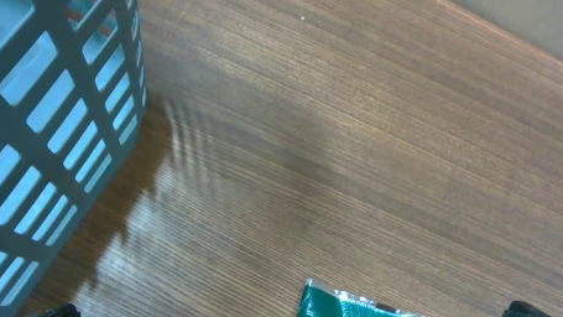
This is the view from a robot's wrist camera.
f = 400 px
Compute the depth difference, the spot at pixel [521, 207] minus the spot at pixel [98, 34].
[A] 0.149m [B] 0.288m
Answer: A
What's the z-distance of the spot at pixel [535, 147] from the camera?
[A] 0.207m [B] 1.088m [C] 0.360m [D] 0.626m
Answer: C
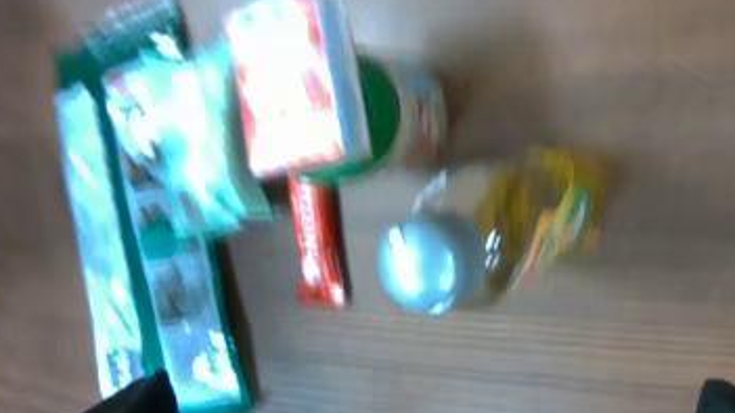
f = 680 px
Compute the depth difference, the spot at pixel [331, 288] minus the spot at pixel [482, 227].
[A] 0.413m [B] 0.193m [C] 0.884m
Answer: B
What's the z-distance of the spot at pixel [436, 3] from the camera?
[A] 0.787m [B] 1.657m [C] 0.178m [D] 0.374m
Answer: D
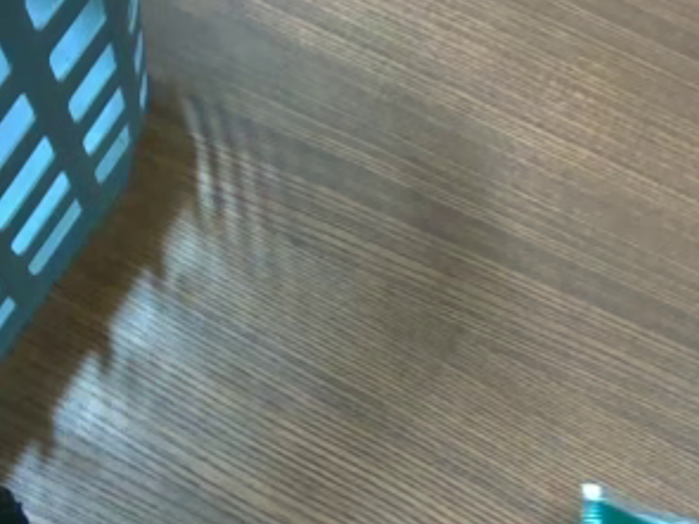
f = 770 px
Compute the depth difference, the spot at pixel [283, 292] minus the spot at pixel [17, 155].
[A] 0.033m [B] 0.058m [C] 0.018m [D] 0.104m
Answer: D
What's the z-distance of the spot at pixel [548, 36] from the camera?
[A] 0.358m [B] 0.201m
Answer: A
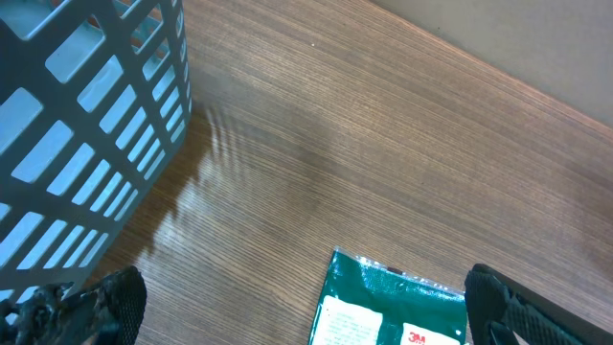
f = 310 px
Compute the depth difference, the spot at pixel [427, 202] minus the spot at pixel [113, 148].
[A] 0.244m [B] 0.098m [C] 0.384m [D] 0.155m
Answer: D
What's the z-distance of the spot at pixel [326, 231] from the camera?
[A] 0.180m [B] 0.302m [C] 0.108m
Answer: B
